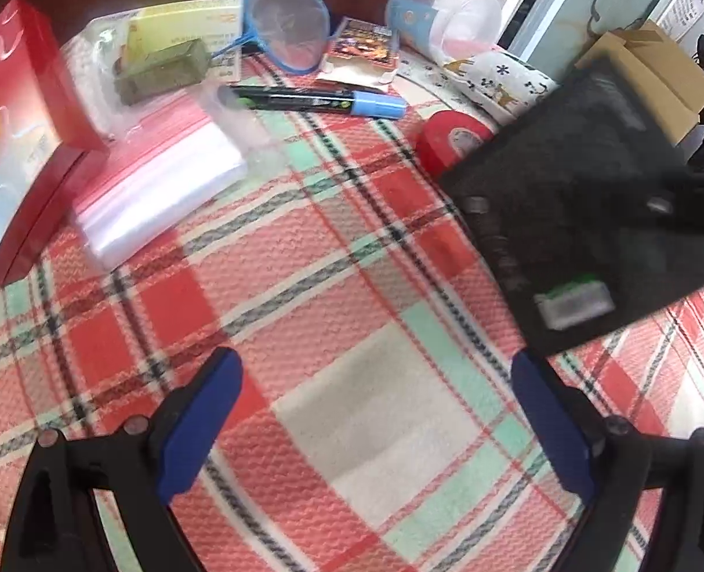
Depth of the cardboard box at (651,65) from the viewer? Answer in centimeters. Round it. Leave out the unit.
56

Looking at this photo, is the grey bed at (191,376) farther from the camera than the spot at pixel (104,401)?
No grey bed visible.

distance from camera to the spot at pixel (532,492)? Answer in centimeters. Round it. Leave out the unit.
15

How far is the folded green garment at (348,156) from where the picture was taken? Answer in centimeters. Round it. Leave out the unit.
Not visible.

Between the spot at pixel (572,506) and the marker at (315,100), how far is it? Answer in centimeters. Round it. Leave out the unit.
30

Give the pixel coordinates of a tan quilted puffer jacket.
No tan quilted puffer jacket in this image.

